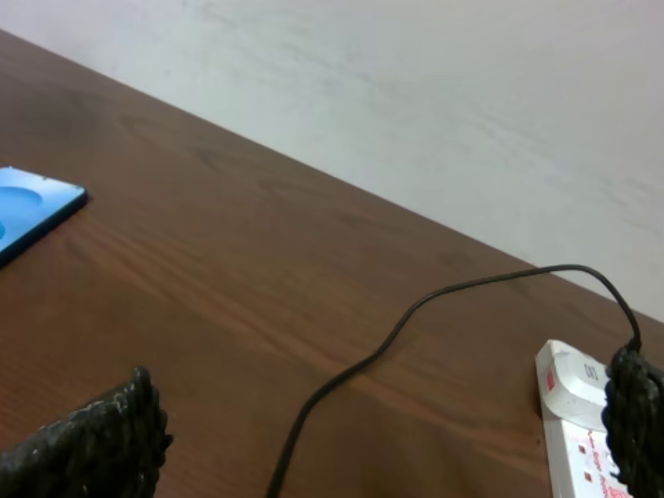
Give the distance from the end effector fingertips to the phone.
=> 38.2 centimetres.
